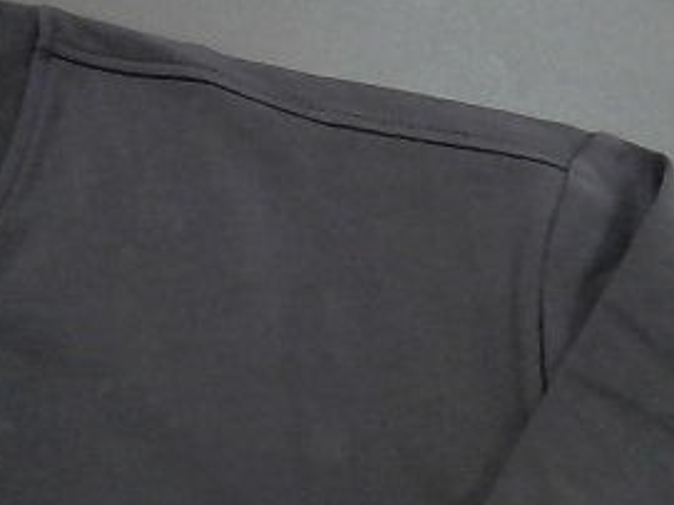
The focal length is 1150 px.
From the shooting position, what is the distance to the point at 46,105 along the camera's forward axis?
10.66 inches

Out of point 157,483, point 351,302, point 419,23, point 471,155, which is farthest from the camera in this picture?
point 419,23

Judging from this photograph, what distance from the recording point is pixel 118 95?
273mm

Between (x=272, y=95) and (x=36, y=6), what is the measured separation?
65 millimetres

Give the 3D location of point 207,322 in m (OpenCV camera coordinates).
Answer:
(-0.027, 0.015, 0.241)

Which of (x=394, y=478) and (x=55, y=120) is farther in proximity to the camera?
(x=55, y=120)

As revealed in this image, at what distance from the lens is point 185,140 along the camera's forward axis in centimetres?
26.7

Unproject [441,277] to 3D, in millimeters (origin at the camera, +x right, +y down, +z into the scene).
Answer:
(22, 5, 249)

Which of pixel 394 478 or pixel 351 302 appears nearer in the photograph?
pixel 394 478

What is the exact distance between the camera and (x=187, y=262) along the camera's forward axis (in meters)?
0.249

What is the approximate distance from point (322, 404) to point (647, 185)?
0.300 ft

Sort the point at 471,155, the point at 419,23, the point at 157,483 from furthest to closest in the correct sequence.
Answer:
the point at 419,23, the point at 471,155, the point at 157,483

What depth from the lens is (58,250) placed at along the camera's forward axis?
250mm

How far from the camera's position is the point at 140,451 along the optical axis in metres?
0.226

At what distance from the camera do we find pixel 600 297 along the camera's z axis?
0.247 m

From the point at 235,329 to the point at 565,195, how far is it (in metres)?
0.081

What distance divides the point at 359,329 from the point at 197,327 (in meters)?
0.034

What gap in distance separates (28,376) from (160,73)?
0.084m

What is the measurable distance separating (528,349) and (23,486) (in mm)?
106

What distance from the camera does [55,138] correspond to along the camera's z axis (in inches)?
10.48

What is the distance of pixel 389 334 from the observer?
24.1cm

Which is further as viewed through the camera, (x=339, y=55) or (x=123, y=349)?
(x=339, y=55)

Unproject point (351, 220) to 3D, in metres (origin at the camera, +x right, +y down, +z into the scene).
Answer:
(0.003, -0.007, 0.256)
